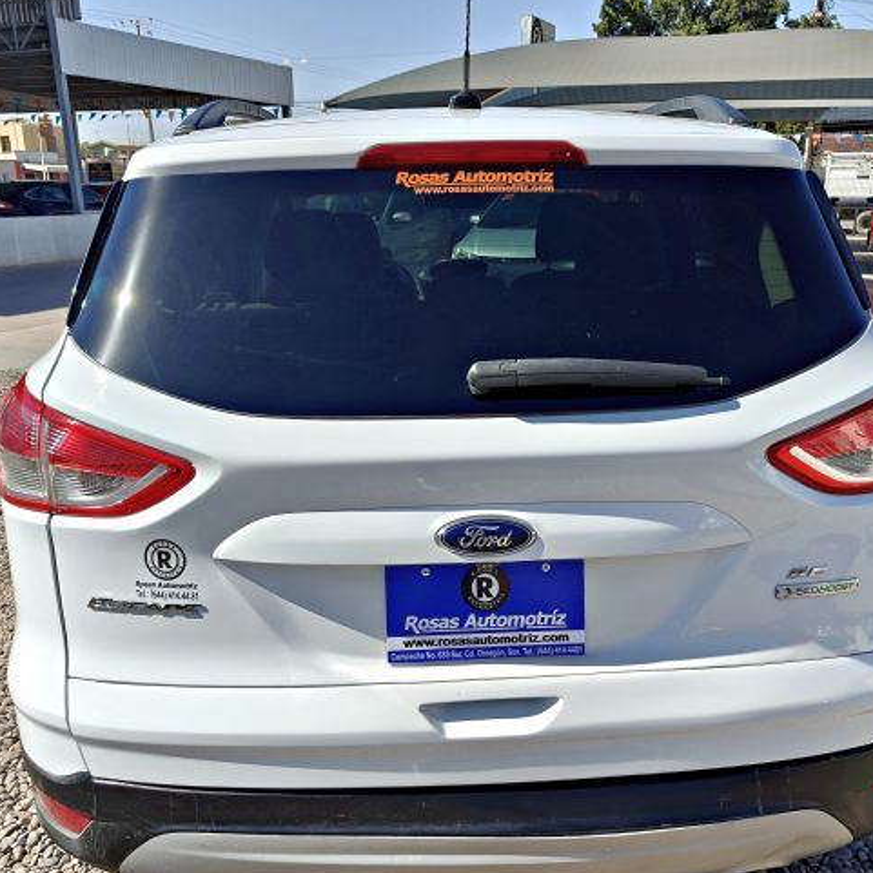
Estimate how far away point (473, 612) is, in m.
1.359
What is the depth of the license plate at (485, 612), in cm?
136.2
